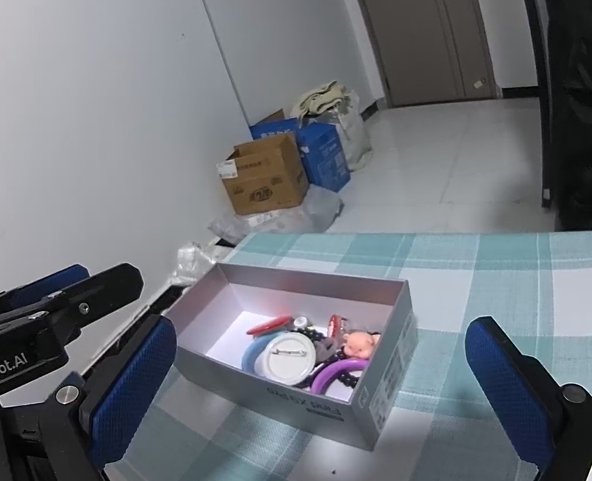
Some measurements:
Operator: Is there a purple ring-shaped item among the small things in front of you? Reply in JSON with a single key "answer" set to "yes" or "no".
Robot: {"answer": "yes"}
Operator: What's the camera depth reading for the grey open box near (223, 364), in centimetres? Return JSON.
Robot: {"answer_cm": 20.1}
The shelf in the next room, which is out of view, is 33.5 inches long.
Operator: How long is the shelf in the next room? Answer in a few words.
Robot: 33.5 inches
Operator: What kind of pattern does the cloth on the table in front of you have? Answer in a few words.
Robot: A checked pattern
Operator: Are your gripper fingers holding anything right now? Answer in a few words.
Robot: No, they are empty
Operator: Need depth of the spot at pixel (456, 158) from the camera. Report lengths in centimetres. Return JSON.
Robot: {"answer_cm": 141.1}
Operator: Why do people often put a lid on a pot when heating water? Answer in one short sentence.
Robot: A lid traps heat so the water boils faster.
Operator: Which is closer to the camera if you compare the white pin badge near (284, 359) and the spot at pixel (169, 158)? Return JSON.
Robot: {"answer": "white pin badge near (284, 359)"}
